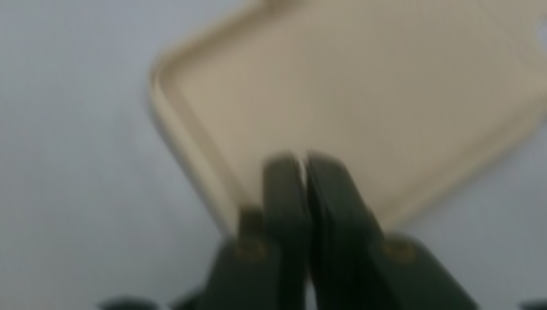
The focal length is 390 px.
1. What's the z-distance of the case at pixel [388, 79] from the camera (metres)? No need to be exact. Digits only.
0.13
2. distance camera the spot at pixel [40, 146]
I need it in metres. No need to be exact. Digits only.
0.12
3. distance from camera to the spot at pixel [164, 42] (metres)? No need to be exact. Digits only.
0.13
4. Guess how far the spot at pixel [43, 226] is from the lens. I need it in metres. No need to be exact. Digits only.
0.11
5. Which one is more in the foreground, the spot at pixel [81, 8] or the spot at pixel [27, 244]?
spot at pixel [27, 244]
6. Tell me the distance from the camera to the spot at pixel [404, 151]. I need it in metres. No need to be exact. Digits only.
0.12
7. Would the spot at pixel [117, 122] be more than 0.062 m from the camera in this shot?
yes
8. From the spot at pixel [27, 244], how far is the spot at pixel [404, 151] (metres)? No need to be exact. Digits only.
0.12
